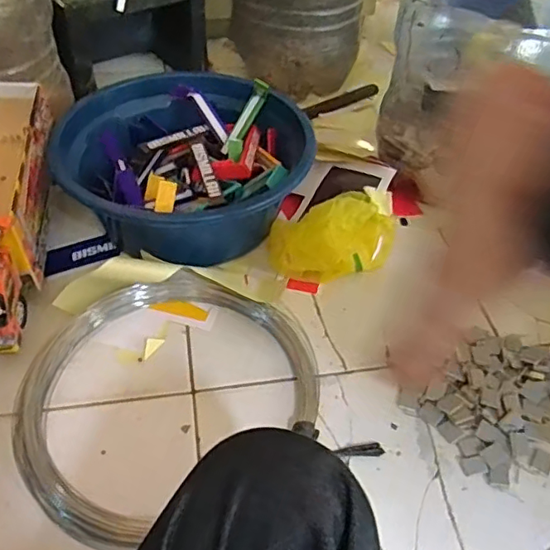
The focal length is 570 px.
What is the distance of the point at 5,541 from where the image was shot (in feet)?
1.782

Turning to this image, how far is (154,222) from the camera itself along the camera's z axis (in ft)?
2.364

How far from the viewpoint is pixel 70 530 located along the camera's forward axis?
21.80 inches

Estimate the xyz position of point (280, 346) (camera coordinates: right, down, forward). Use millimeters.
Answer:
(7, 89, 707)

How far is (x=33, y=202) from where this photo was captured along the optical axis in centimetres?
69.2

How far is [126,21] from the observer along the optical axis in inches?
37.97

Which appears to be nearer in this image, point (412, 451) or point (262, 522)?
point (262, 522)

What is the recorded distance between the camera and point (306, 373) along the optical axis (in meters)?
0.681

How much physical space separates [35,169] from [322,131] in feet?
1.683

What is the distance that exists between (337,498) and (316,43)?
90.4cm

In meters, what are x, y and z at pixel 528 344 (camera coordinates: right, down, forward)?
(0.330, 0.090, 0.740)

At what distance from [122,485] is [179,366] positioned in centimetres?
15.3

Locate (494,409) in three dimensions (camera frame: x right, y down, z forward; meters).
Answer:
(0.250, 0.153, 0.646)

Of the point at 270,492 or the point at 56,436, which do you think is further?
the point at 56,436

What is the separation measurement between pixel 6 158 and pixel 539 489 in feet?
2.617

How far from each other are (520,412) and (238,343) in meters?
0.340

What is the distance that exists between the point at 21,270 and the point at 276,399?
335 mm

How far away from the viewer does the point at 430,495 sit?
598 millimetres

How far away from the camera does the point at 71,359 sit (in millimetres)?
680

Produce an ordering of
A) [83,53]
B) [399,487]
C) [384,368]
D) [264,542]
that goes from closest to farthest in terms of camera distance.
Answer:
[264,542]
[399,487]
[384,368]
[83,53]

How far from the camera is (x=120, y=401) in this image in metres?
0.660

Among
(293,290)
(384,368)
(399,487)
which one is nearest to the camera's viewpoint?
(399,487)
